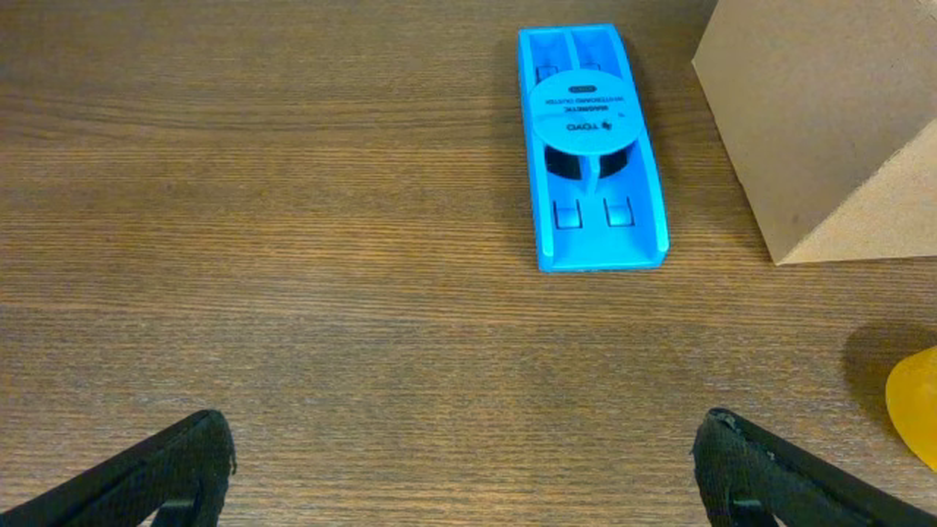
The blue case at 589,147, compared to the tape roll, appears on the left side in the image.
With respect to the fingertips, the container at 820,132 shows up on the right side of the frame.
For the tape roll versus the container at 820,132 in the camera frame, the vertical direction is down.
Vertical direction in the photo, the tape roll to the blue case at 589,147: up.
